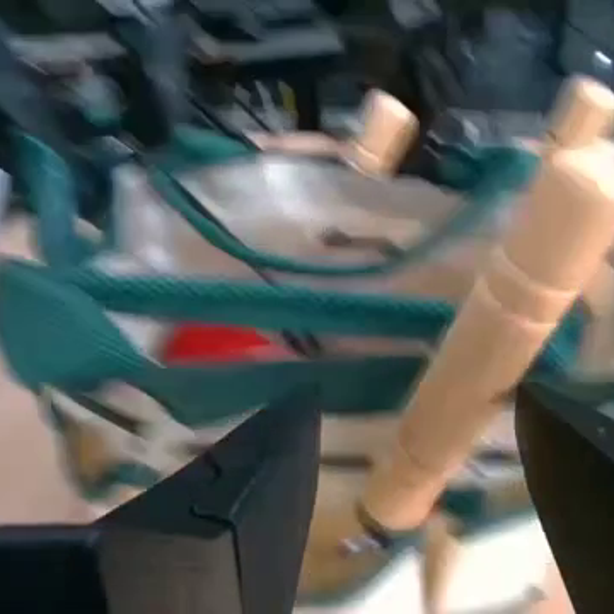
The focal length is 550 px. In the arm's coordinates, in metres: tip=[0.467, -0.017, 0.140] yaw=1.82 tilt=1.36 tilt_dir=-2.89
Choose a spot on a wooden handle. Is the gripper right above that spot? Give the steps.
Wooden handle: at (510, 307)
Spot straight below the gripper: (429, 400)
Offset right in the image ≈ 0.013 m
Offset up in the image ≈ -0.003 m
Image right, in the arm's axes = (cos(yaw), sin(yaw)) = (cos(1.82), sin(1.82)) = (-0.247, 0.969)
Image up, in the arm's axes = (-sin(yaw), cos(yaw)) = (-0.969, -0.247)
Move = offset right · image right + offset up · image up = 0.013 · (-0.247, 0.969) + (-0.003) · (-0.969, -0.247) = (0.000, 0.013) m
Goal = tip + move = (0.467, -0.017) + (0.000, 0.013) = (0.467, -0.004) m
Length of the move = √(0.000² + 0.013²) = 0.013 m
Lined up (within 0.02 m)? 0.013 < 0.02, so yes
